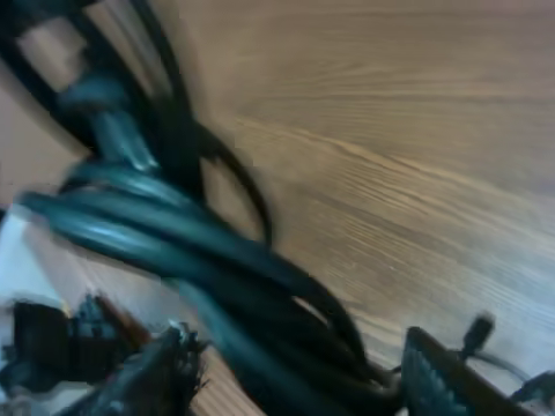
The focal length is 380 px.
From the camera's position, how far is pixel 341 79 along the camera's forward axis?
521 mm

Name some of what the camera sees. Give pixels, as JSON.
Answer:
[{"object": "cables", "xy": [229, 266]}]

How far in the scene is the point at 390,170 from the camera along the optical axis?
0.418m

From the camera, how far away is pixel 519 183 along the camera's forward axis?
33.4 cm

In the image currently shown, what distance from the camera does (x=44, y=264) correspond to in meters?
0.777

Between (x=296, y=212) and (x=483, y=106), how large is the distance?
0.243 m

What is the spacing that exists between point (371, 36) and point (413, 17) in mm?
60

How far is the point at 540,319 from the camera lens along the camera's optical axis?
0.284m

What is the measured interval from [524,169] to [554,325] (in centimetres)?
14.3

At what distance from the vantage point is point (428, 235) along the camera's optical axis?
0.364m

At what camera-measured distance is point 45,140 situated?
2.876 feet

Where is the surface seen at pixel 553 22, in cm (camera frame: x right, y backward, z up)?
(29.7, -37.8, 20.0)

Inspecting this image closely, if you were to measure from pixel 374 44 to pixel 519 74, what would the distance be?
0.204m

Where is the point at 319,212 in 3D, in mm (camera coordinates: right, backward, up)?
(52, -450, -5)

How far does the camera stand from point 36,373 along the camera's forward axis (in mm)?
403

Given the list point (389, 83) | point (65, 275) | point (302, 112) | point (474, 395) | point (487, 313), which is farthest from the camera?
point (65, 275)

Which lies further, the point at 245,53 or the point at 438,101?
the point at 245,53

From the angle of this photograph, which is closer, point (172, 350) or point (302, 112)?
point (172, 350)
